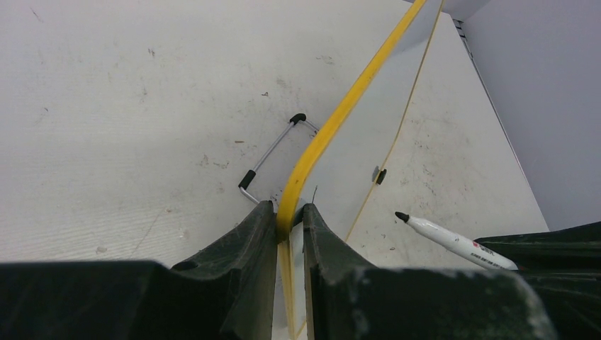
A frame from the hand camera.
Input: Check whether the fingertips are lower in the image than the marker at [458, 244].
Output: No
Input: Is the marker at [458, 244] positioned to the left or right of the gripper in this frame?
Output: Right
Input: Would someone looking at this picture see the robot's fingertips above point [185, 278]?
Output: Yes
